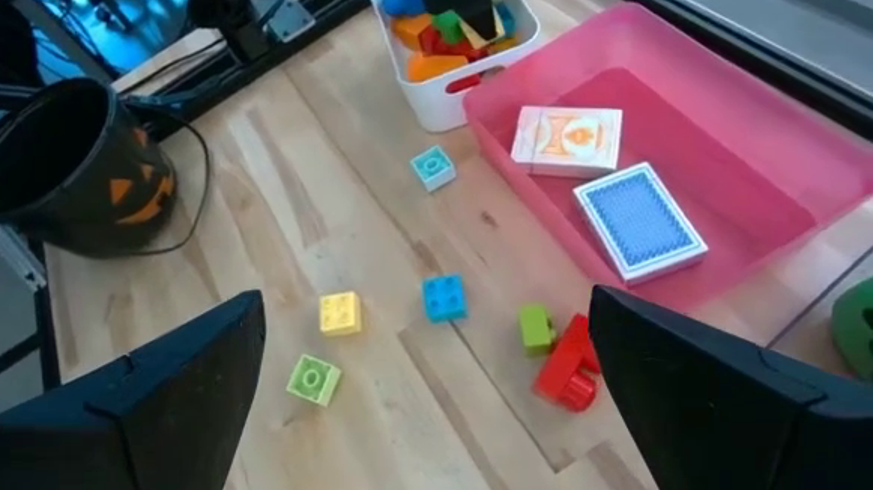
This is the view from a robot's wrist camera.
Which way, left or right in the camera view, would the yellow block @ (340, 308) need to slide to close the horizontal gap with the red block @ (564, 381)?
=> right
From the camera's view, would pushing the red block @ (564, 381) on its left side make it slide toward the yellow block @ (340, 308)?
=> no
